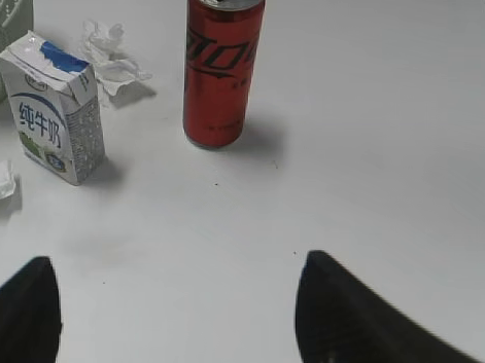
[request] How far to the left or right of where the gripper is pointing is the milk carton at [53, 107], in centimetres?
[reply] 8.9 centimetres left
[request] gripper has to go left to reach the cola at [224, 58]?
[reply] no
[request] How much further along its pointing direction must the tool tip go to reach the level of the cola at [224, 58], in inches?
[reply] 11.2 inches
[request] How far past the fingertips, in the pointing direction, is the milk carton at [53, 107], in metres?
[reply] 0.264 metres
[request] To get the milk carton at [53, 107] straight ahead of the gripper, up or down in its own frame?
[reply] down
